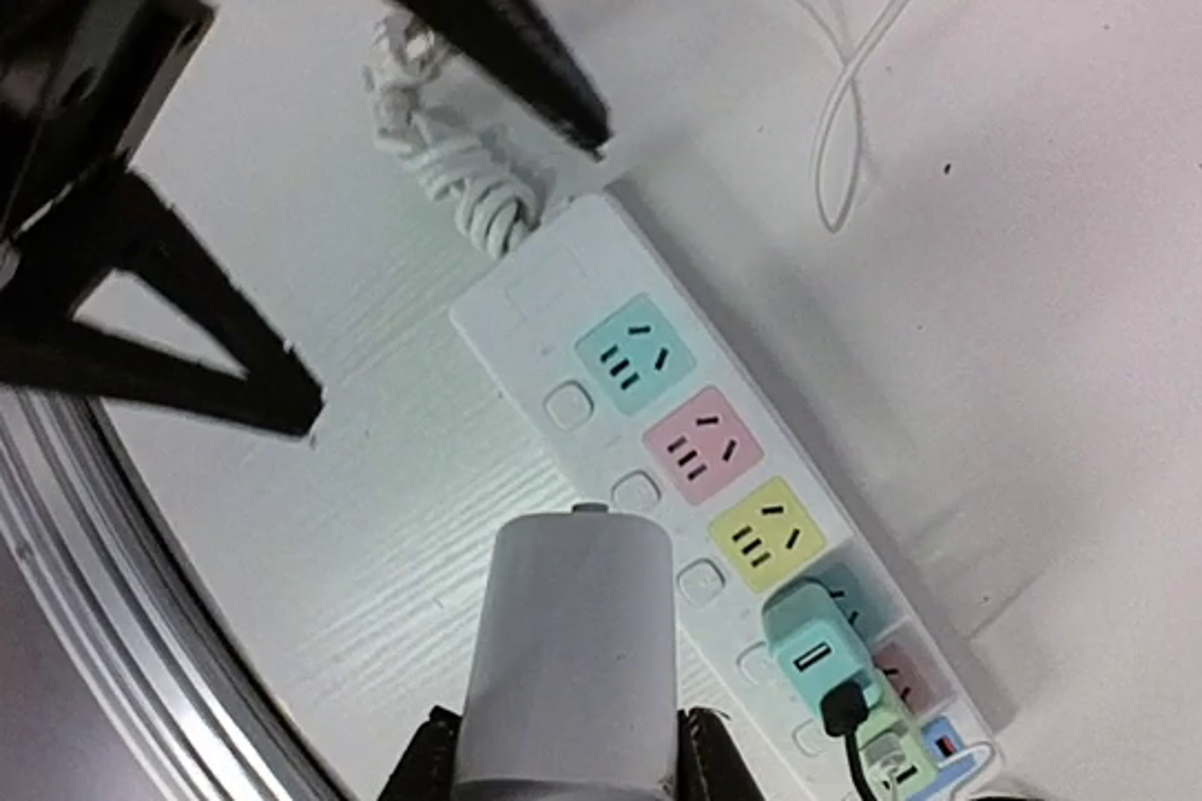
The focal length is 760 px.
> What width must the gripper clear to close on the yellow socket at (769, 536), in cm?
Roughly 3.5 cm.
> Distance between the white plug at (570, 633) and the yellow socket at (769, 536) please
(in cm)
Roughly 19.9 cm.
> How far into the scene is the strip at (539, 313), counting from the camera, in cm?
Roughly 28.5 cm.
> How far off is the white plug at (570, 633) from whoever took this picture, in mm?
Roughly 90 mm.
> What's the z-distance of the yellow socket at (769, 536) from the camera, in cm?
Roughly 27.2 cm.
